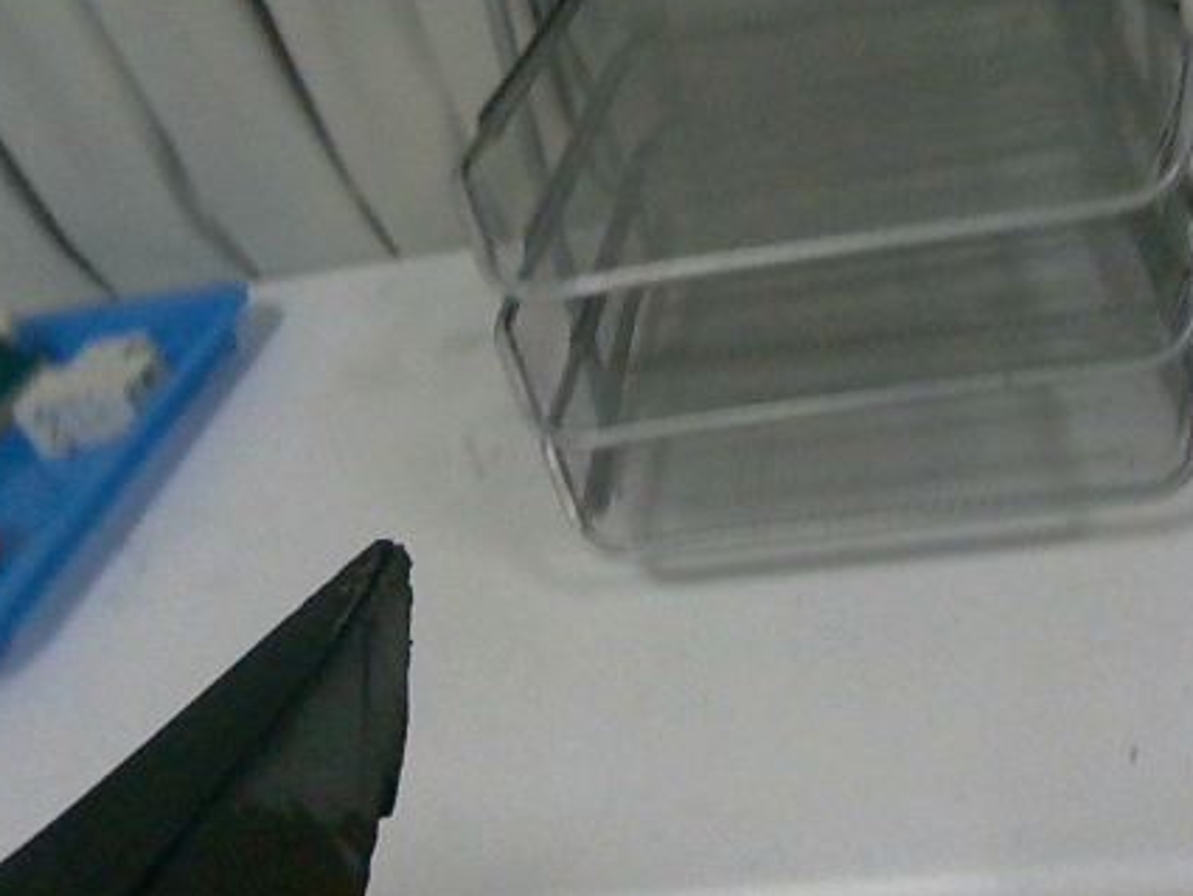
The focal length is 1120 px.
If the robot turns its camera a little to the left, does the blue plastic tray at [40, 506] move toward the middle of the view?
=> yes
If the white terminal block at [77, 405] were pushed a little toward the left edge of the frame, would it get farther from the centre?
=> yes
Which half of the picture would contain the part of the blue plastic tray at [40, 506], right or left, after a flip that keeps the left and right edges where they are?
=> left
